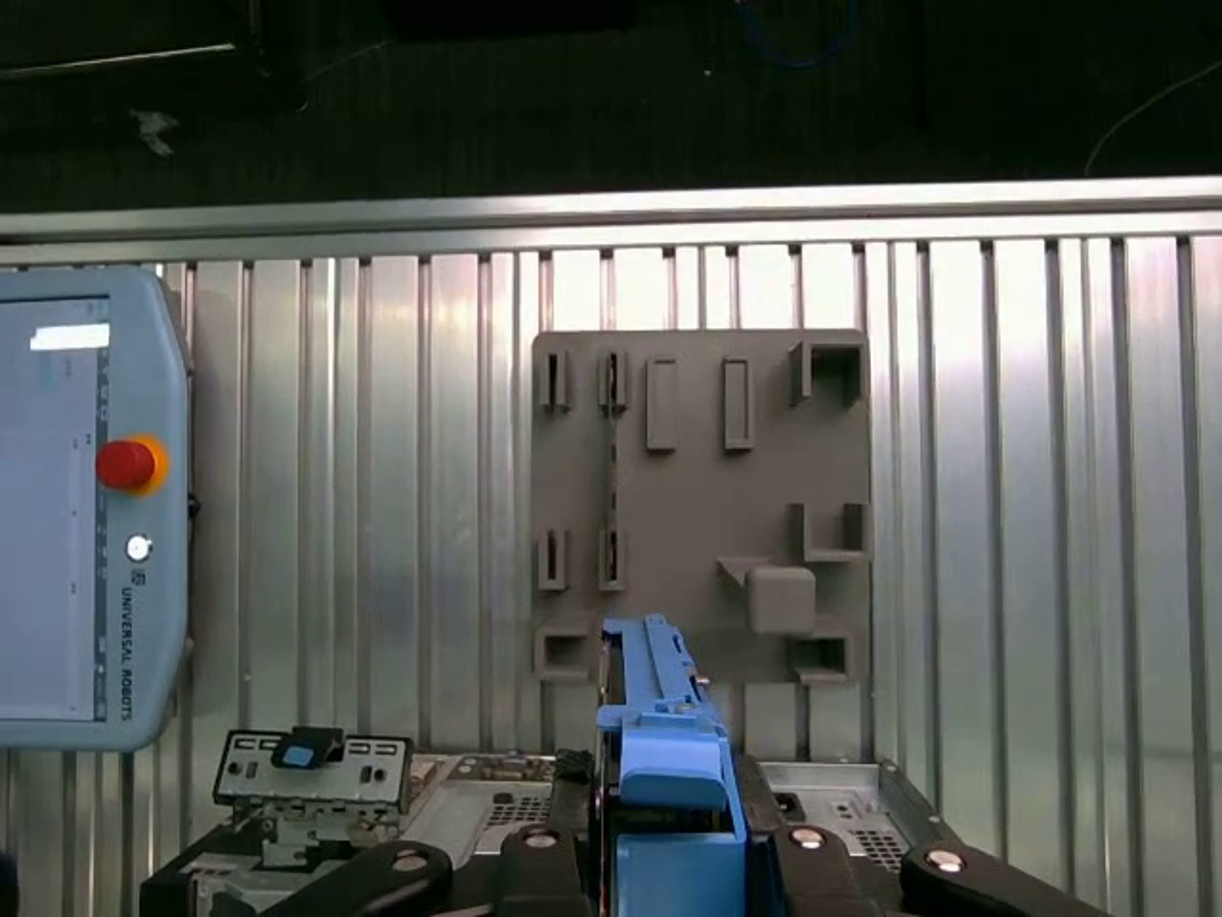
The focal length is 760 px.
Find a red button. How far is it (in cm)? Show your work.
Location: (125, 463)
Edge pixels: (126, 440), (126, 488)
Span in the image = 488 − 440 = 48 px
True span ≈ 2.8 cm
Distance = focal length × true span / span in the image = 760 × 2.8 / 48 = 44.3 cm
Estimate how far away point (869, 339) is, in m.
0.473
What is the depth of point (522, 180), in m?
1.336
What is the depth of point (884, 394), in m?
0.472
